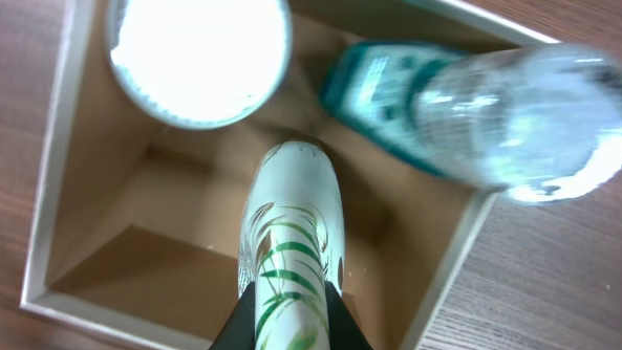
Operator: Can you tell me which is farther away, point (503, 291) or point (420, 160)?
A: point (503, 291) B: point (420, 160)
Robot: A
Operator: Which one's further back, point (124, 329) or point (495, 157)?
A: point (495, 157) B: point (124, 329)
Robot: B
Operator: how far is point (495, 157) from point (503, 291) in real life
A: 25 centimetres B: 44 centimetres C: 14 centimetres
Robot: A
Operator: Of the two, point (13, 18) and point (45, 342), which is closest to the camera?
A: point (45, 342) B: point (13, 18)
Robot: B
